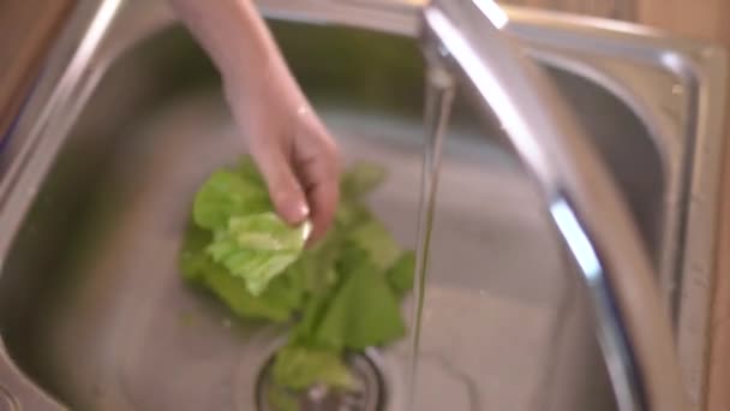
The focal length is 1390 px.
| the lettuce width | 7.7in |
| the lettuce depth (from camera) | 44.3in |
